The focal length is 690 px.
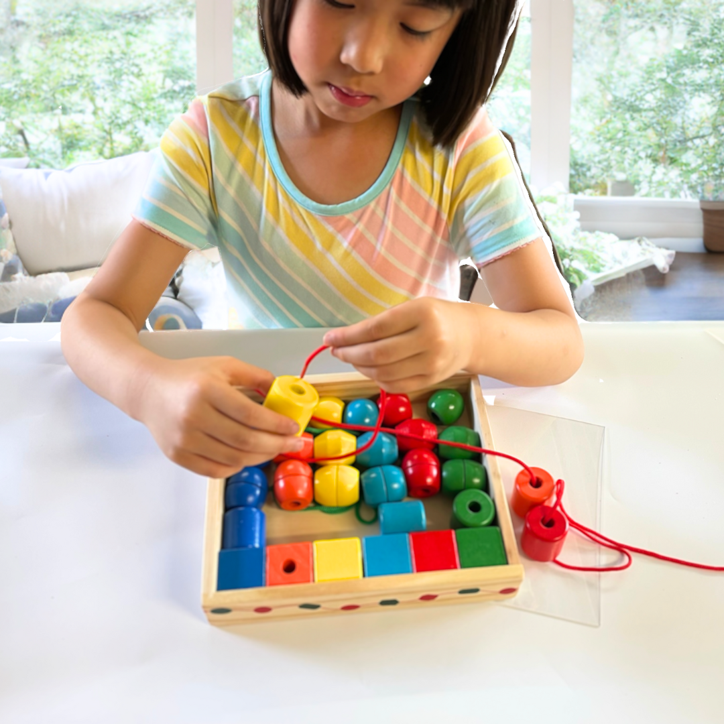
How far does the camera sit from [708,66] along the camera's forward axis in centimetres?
211

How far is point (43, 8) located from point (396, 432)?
196 centimetres

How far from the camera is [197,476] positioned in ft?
1.99

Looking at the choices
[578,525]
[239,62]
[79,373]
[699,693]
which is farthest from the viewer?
[239,62]

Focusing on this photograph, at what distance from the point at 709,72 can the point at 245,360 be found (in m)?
2.03

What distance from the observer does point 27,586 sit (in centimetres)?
52

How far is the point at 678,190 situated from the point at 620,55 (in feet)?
1.56

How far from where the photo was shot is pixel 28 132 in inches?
80.6

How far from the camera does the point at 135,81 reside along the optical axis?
203cm

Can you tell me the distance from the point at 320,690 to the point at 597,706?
0.18 meters

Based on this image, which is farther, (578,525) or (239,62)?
(239,62)

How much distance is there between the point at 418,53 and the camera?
0.61 m

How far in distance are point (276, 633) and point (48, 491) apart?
25 centimetres

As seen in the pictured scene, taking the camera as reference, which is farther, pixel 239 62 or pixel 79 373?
pixel 239 62

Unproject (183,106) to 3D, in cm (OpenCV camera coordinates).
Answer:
(-54, -78, 209)

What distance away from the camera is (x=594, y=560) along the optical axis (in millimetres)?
533

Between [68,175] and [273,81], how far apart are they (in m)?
1.08

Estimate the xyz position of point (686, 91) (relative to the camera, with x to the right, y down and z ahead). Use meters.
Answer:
(1.01, -0.84, 2.13)

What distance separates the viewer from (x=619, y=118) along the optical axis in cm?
216

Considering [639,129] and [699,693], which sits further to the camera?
[639,129]

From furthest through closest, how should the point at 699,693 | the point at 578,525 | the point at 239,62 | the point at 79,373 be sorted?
the point at 239,62 > the point at 79,373 > the point at 578,525 > the point at 699,693

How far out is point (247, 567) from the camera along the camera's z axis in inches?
19.3

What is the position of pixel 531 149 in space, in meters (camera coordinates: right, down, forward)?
(0.55, -0.68, 2.21)
